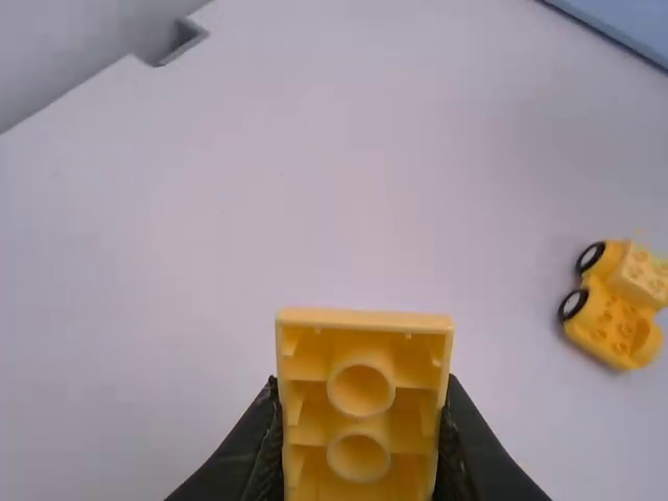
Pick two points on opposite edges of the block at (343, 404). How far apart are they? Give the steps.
Real size ~ 3.1 cm
Edges: (282, 404), (443, 404)
Size in the image = 443 - 282 = 161 px
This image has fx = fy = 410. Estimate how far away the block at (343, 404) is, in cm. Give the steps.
Depth = focal length * real size / size in the image = 410 * 3.1 / 161 = 7.9 cm
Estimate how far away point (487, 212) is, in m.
0.33
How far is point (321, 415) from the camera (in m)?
0.07
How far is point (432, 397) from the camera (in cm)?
8.0
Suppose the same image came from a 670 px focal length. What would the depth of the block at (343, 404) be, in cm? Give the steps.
Depth = focal length * real size / size in the image = 670 * 3.1 / 161 = 12.9 cm
